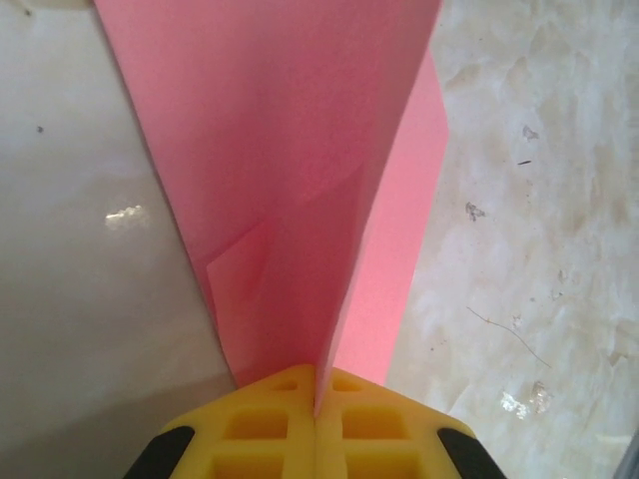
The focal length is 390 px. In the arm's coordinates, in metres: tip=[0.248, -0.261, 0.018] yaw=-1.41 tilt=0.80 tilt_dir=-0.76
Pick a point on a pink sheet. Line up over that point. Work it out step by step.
Pink sheet: at (272, 107)
Where the gripper would land: (302, 379)
Gap right in the image ≈ -0.010 m
Gap up in the image ≈ 0.065 m
Image right, in the arm's axes = (cos(yaw), sin(yaw)) = (cos(-1.41), sin(-1.41)) = (0.160, -0.987)
Image up, in the arm's axes = (-sin(yaw), cos(yaw)) = (0.987, 0.160)
Move = gap right · image right + gap up · image up = -0.010 · (0.160, -0.987) + 0.065 · (0.987, 0.160) = (0.063, 0.020) m
Target = tip + move = (0.248, -0.261) + (0.063, 0.020) = (0.311, -0.241) m
Length of the move = √(0.063² + 0.020²) = 0.066 m
Already lined up (within 0.02 m)? 0.066 ≥ 0.02, so no
